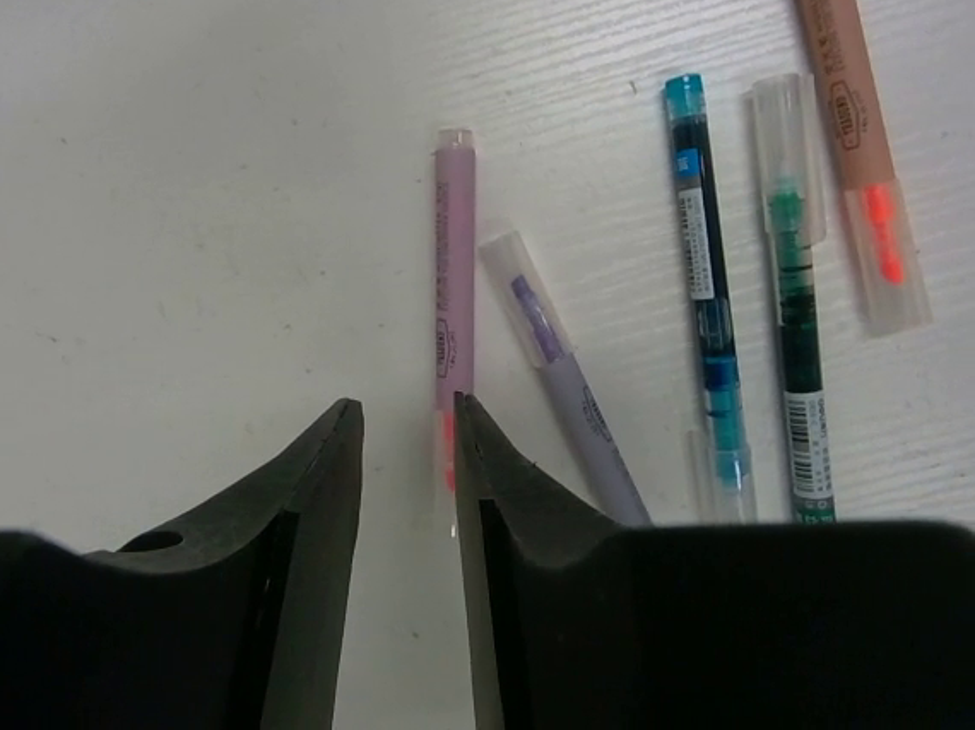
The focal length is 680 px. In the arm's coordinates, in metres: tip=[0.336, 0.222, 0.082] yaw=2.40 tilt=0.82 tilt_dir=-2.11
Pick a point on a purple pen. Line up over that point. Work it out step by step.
Purple pen: at (508, 264)
Where the gripper would land: (451, 376)
Gap right in the picture ≈ 0.017 m
Gap up in the picture ≈ 0.033 m
Picture right, in the arm's axes = (cos(yaw), sin(yaw)) = (cos(2.40), sin(2.40)) = (-0.737, 0.675)
Picture up, in the arm's axes = (-sin(yaw), cos(yaw)) = (-0.675, -0.737)
Move = gap right * picture right + gap up * picture up = 0.017 * (-0.737, 0.675) + 0.033 * (-0.675, -0.737) = (-0.035, -0.013) m
Goal = tip + move = (0.336, 0.222) + (-0.035, -0.013) = (0.301, 0.209) m
Distance to move = sqrt((-0.035)^2 + (-0.013)^2) = 0.037 m
Lined up to begin with (within 0.02 m)? 0.037 >= 0.02, so no
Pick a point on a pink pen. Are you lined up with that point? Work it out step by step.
Pink pen: at (455, 161)
Where the gripper would land: (451, 376)
Gap right in the picture ≈ 0.003 m
Gap up in the picture ≈ 0.062 m
Picture right, in the arm's axes = (cos(yaw), sin(yaw)) = (cos(2.40), sin(2.40)) = (-0.737, 0.675)
Picture up, in the arm's axes = (-sin(yaw), cos(yaw)) = (-0.675, -0.737)
Move = gap right * picture right + gap up * picture up = 0.003 * (-0.737, 0.675) + 0.062 * (-0.675, -0.737) = (-0.044, -0.044) m
Goal = tip + move = (0.336, 0.222) + (-0.044, -0.044) = (0.292, 0.178) m
Distance to move = sqrt((-0.044)^2 + (-0.044)^2) = 0.062 m
Lined up (within 0.02 m)? 0.062 >= 0.02, so no
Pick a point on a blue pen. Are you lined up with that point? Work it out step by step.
Blue pen: at (695, 182)
Where the gripper would land: (451, 376)
Gap right in the picture ≈ 0.067 m
Gap up in the picture ≈ 0.053 m
Picture right, in the arm's axes = (cos(yaw), sin(yaw)) = (cos(2.40), sin(2.40)) = (-0.737, 0.675)
Picture up, in the arm's axes = (-sin(yaw), cos(yaw)) = (-0.675, -0.737)
Move = gap right * picture right + gap up * picture up = 0.067 * (-0.737, 0.675) + 0.053 * (-0.675, -0.737) = (-0.085, 0.006) m
Goal = tip + move = (0.336, 0.222) + (-0.085, 0.006) = (0.251, 0.228) m
Distance to move = sqrt((-0.085)^2 + 0.006^2) = 0.085 m
Lined up (within 0.02 m)? 0.085 >= 0.02, so no
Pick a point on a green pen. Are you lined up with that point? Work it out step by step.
Green pen: at (782, 98)
Where the gripper would land: (451, 376)
Gap right in the picture ≈ 0.089 m
Gap up in the picture ≈ 0.075 m
Picture right, in the arm's axes = (cos(yaw), sin(yaw)) = (cos(2.40), sin(2.40)) = (-0.737, 0.675)
Picture up, in the arm's axes = (-sin(yaw), cos(yaw)) = (-0.675, -0.737)
Move = gap right * picture right + gap up * picture up = 0.089 * (-0.737, 0.675) + 0.075 * (-0.675, -0.737) = (-0.116, 0.005) m
Goal = tip + move = (0.336, 0.222) + (-0.116, 0.005) = (0.220, 0.227) m
Distance to move = sqrt((-0.116)^2 + 0.005^2) = 0.116 m
Lined up (within 0.02 m)? 0.116 >= 0.02, so no
